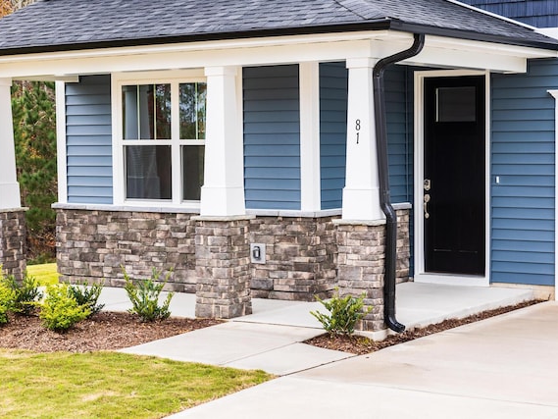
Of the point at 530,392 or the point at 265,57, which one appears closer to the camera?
the point at 530,392

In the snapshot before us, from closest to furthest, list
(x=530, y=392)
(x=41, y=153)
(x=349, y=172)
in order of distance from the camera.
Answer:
(x=530, y=392) → (x=349, y=172) → (x=41, y=153)

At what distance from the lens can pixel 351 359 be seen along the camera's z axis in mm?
9206

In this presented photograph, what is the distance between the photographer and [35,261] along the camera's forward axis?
2237 centimetres

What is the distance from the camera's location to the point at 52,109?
21555 mm

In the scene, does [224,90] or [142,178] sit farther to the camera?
[142,178]

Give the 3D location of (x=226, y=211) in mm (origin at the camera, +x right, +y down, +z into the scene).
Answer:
(-538, 20, 10826)

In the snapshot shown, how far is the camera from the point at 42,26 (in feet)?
41.2

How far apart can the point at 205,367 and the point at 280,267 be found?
3.49m

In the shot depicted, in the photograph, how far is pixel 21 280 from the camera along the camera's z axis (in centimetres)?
1256

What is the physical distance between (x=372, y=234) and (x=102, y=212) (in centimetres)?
481

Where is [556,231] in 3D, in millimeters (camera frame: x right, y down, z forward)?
(3211, 250, 12352)

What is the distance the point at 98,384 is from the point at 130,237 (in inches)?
204

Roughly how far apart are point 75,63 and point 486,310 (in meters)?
5.27

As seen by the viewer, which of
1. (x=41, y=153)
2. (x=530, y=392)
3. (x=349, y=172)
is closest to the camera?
(x=530, y=392)

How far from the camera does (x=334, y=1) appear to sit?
412 inches

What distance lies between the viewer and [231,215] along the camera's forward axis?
10.9 metres

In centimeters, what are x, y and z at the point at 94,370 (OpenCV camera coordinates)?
(-151, 132, 871)

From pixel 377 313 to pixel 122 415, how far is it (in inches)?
128

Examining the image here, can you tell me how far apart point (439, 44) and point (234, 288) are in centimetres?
319

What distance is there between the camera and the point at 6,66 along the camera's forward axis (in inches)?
484

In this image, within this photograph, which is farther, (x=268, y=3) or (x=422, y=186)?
(x=422, y=186)

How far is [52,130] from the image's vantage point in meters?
21.6
